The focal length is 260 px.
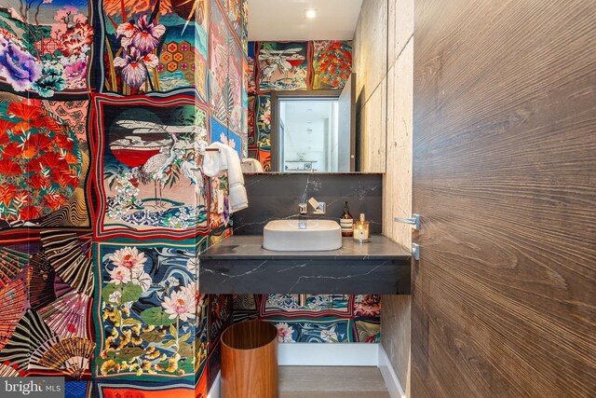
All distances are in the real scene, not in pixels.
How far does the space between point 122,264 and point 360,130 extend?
1478mm

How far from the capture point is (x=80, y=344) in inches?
44.2

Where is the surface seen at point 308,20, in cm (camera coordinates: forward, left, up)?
(172, -7, 117)

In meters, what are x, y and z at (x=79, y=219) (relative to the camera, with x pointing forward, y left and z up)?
(1.12, 0.93, -0.09)

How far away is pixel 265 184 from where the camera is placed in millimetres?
1682

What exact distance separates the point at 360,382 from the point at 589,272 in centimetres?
153

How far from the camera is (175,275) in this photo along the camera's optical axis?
3.65ft

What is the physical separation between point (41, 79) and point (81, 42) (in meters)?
0.23

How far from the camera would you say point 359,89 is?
5.59 ft

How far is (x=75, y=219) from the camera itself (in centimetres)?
112

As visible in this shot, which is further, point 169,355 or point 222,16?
point 222,16

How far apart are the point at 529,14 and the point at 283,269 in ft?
3.42

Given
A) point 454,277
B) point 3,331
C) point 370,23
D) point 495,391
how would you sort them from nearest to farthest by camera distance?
point 495,391 < point 454,277 < point 3,331 < point 370,23

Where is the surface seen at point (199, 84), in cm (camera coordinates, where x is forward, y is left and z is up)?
(112, 42, 49)

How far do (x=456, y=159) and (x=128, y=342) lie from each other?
4.64ft

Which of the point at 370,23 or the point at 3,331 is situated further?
the point at 370,23

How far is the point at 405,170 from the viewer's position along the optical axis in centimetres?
121

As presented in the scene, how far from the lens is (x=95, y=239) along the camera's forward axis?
1115 mm

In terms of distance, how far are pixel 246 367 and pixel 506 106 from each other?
1411 millimetres

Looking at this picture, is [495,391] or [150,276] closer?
[495,391]

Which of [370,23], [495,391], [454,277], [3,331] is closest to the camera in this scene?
[495,391]

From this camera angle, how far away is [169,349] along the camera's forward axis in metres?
1.11

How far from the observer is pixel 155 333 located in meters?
1.11
